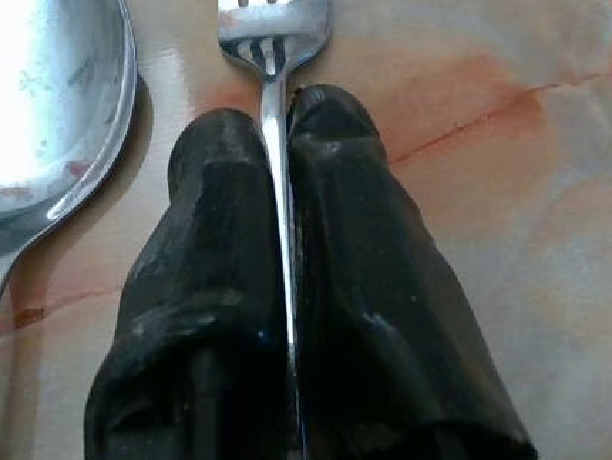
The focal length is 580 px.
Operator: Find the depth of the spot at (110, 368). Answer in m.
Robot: 0.067
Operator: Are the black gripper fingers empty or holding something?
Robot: They are closed around the handle of a fork.
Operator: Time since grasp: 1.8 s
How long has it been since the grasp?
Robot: 1.8 seconds
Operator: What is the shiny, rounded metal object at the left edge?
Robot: It looks like the bowl of a large metal spoon.
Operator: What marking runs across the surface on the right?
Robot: A thin reddish-brown vein runs across the marble-like surface.
